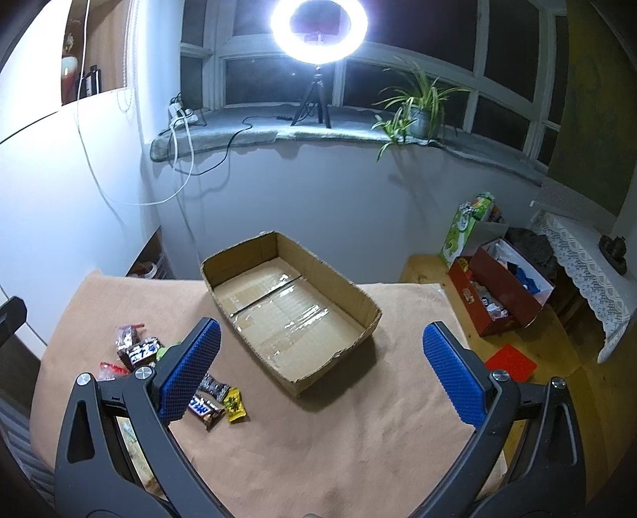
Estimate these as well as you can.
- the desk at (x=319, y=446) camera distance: 0.225 metres.
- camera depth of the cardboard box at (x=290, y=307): 0.388 metres.
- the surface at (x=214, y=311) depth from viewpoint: 0.371 metres.
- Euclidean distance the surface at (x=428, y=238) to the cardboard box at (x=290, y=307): 0.682 metres.
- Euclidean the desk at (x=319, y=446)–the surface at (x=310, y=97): 0.827 metres.
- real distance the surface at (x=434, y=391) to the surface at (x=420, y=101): 0.704 metres.
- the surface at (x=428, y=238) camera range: 0.870 metres.
